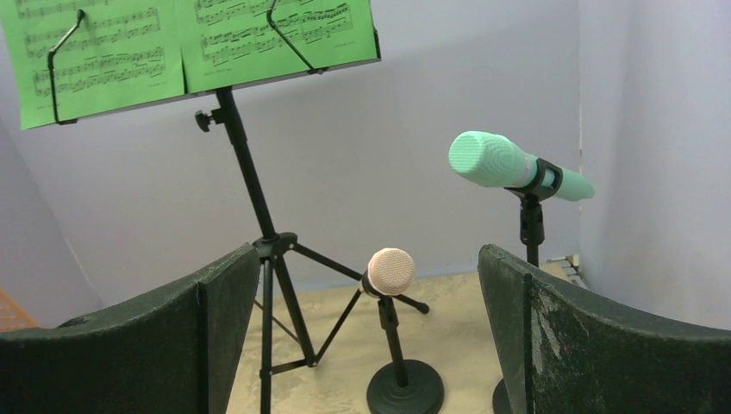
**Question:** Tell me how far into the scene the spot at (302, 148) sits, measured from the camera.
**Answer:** The spot at (302, 148) lies at roughly 0.772 m from the camera.

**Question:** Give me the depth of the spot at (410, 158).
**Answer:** The distance between the lens and the spot at (410, 158) is 0.755 m.

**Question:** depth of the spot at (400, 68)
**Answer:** The spot at (400, 68) sits 0.695 m from the camera.

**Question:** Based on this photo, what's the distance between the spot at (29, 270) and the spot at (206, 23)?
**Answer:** A straight line from the spot at (29, 270) to the spot at (206, 23) would be 0.802 m long.

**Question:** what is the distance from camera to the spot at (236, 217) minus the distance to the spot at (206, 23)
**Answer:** The spot at (236, 217) is farther from the camera than the spot at (206, 23) by 0.453 m.

